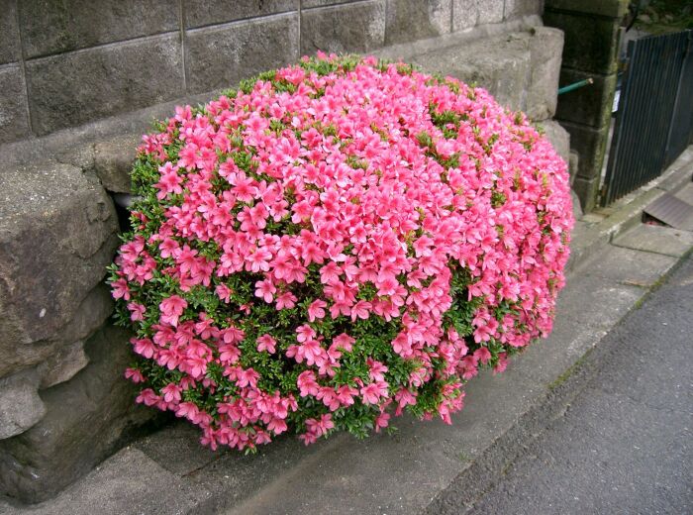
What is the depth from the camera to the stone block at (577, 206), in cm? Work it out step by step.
Opposite edges: (571, 189), (580, 219)
Real size parallel to the image plane: about 23.3 cm
Size in pixels = sqrt((580 - 571)^2 + (219 - 189)^2) = 31 px
Focal length: about 830 px
Distance = focal length * real size / size in pixels = 830 * 23.3 / 31 = 623.8 cm
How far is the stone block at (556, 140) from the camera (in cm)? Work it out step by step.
Opposite edges: (537, 123), (568, 162)
Real size parallel to the image plane: about 35.3 cm
Size in pixels = sqrt((568 - 537)^2 + (162 - 123)^2) = 50 px
Distance = focal length * real size / size in pixels = 830 * 35.3 / 50 = 586.0 cm
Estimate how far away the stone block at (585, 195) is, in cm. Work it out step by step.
Opposite edges: (585, 178), (585, 213)
Real size parallel to the image plane: about 26.9 cm
Size in pixels = 213 - 178 = 35 px
Distance = focal length * real size / size in pixels = 830 * 26.9 / 35 = 637.9 cm
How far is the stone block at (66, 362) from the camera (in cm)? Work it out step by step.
Opposite edges: (38, 387), (86, 353)
Real size parallel to the image plane: about 21.7 cm
Size in pixels = sqrt((86 - 38)^2 + (387 - 353)^2) = 59 px
Distance = focal length * real size / size in pixels = 830 * 21.7 / 59 = 305.3 cm
